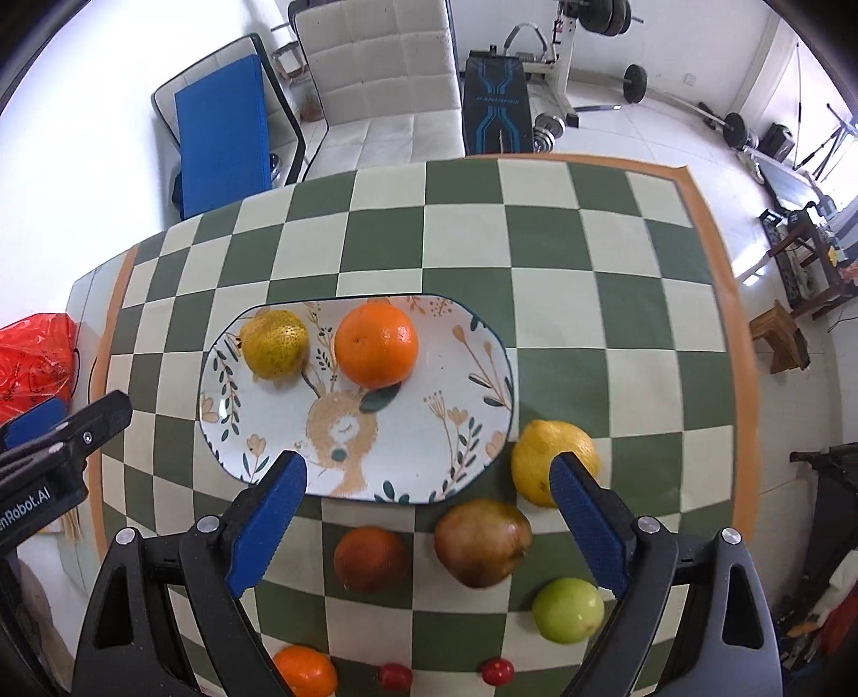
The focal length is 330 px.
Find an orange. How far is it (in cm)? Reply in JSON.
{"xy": [376, 345], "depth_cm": 21.8}
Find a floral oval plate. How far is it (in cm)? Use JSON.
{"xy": [456, 386], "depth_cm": 25.3}
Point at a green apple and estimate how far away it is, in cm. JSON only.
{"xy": [567, 609], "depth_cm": 17.0}
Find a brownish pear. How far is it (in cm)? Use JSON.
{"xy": [482, 542], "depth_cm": 18.1}
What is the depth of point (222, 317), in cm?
30.7
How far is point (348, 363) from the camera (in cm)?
22.5
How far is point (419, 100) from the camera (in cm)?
70.4
